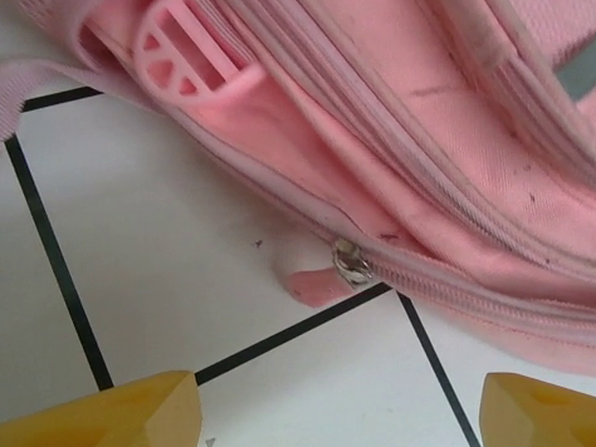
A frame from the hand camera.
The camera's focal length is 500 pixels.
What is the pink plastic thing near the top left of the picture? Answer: It is a plastic buckle.
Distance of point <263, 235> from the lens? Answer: 170 millimeters
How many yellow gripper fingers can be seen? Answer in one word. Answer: Two
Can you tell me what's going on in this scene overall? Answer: A pink fabric bag with zippers and a plastic buckle lies on a white tiled floor with dark grout lines. Two yellow gripper fingers reach in from the bottom corners of the view.
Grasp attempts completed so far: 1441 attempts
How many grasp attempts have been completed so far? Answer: So far, 1441 grasp attempts have been completed.
